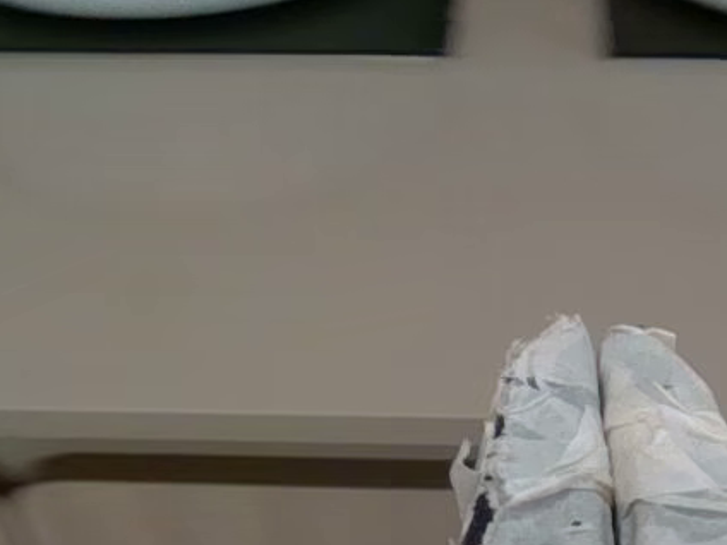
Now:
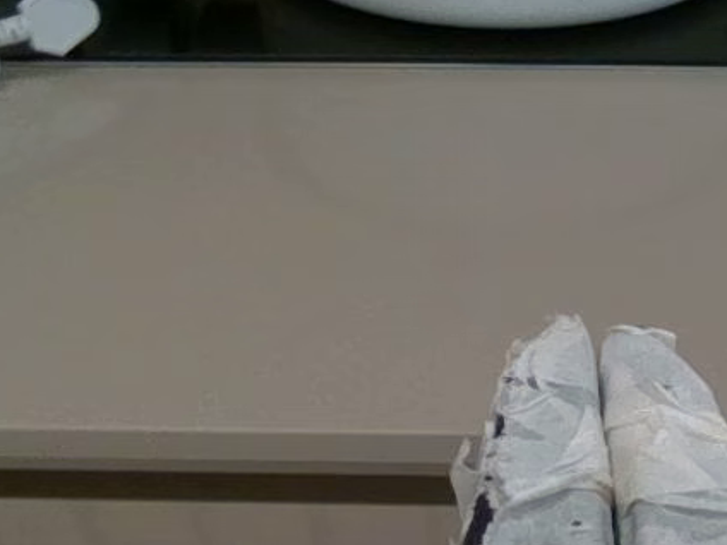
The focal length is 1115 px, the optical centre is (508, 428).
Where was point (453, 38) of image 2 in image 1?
[86, 28]
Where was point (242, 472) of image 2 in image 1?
out of view
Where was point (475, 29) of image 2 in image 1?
[113, 20]
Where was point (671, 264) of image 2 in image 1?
[179, 247]
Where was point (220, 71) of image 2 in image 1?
out of view
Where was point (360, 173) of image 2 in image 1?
out of view
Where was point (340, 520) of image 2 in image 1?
out of view
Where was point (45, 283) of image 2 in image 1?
out of view
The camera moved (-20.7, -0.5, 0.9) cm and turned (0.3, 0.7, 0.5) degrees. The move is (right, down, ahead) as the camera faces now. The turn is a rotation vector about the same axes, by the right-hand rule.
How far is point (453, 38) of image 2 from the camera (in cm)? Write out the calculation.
Same point in image 1: (86, 28)
Lens distortion: small
Without the rotation = (86, 28) rotated by (-0.3, -0.7, -0.5) degrees = (68, 36)
Disparity in x = 68 - 453 = -385 px
Pixels from centre = 68 - 508 = -440 px
Depth = (focal length · move right - pixels from centre · move ahead) / disparity = (1115 · (-20.7) - (-440) · 0.9) / (-385) = (-23080.5 - (-396)) / (-385) = -22684.5 / (-385) = 58.9 cm
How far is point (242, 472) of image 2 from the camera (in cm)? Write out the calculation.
Same point in image 1: out of view, so can't triangulate
Depth ≈ 39.2 cm
